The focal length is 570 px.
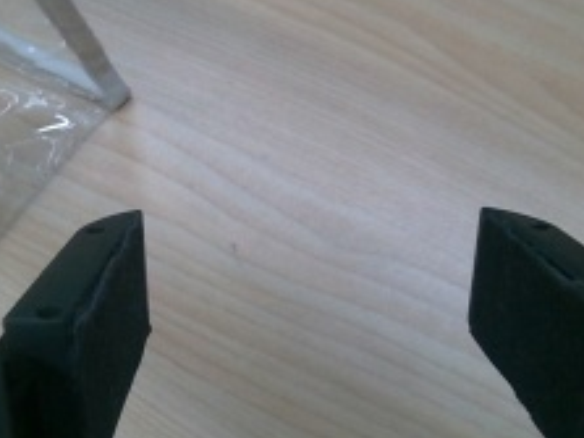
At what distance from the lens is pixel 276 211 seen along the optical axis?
22.5cm

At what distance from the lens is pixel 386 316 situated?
210 mm

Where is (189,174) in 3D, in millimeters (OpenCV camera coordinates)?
(-42, -18, 230)

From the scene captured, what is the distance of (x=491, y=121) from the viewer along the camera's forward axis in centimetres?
24.5

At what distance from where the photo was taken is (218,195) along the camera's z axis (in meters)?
0.226

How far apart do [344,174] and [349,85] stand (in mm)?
44

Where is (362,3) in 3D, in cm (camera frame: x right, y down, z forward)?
(3.3, -10.1, 26.8)

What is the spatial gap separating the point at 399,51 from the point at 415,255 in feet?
0.320

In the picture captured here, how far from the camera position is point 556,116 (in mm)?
247

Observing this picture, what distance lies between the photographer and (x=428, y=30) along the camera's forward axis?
263 millimetres

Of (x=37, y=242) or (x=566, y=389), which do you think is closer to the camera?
(x=566, y=389)

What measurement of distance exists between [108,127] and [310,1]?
4.41 inches

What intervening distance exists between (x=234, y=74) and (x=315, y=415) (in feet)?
0.477

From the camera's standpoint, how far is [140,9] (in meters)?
0.263

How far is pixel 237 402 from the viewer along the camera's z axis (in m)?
0.196

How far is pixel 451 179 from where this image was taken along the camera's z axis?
233 millimetres

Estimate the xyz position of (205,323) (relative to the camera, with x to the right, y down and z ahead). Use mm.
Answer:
(-32, 38, 206)

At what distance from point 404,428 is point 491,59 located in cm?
16.4

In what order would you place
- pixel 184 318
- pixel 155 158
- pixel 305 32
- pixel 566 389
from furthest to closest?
pixel 305 32 > pixel 155 158 > pixel 184 318 > pixel 566 389

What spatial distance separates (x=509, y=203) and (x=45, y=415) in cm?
20.2

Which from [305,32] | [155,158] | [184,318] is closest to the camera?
[184,318]

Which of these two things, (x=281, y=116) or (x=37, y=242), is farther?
(x=281, y=116)

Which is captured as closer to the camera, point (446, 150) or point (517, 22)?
point (446, 150)
